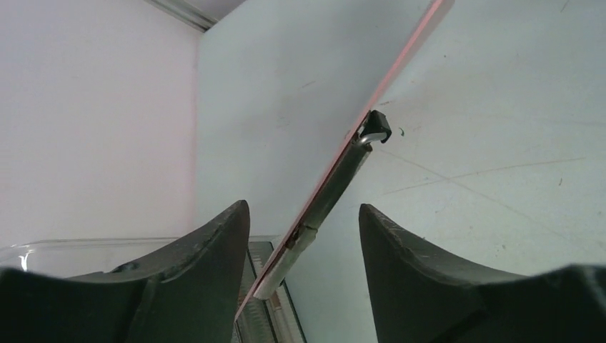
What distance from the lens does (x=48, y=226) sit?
450mm

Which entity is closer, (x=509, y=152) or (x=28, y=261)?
(x=28, y=261)

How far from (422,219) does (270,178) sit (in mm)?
252

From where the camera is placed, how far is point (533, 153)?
288mm

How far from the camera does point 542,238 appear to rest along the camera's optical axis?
0.276 metres

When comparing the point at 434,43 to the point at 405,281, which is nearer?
the point at 405,281

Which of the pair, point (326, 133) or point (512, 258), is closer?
point (512, 258)

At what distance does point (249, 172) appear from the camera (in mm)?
539

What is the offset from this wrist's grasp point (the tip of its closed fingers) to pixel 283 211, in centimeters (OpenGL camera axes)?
(-3.2, -4.2, -32.8)

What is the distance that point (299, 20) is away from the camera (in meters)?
0.512

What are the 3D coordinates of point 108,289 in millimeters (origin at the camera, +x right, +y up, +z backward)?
(-29, -17, -45)

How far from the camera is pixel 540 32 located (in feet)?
0.977

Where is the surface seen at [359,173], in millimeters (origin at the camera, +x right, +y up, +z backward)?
(71, -1, -403)

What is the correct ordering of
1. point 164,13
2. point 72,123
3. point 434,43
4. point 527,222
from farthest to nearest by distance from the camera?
1. point 164,13
2. point 72,123
3. point 434,43
4. point 527,222

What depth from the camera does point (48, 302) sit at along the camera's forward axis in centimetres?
3.9

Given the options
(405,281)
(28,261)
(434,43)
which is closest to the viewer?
(405,281)

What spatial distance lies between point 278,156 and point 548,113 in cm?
34.7

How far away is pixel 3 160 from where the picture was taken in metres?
0.427

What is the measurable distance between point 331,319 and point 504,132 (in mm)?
300

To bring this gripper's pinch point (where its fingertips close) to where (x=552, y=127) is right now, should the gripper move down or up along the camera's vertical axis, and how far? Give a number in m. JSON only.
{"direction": "up", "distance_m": 0.059}

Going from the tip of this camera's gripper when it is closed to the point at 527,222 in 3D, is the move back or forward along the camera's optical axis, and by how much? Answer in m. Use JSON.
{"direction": "forward", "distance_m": 0.135}

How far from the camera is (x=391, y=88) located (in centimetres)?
39.0

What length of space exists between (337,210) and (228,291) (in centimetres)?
31.3

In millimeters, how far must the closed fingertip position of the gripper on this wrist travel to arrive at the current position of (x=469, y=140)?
254

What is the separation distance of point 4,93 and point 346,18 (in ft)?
1.664

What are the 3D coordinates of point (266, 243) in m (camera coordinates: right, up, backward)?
(-0.059, -0.108, -0.468)

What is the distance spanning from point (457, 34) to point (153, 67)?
1.838 feet
